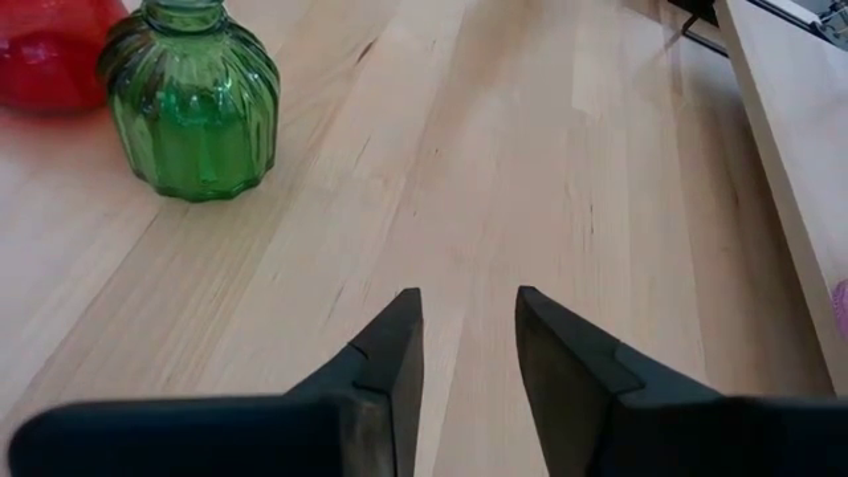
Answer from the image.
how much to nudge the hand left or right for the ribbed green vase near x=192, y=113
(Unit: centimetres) left 9.4
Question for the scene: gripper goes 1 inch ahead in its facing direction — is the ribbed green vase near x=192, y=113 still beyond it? Yes
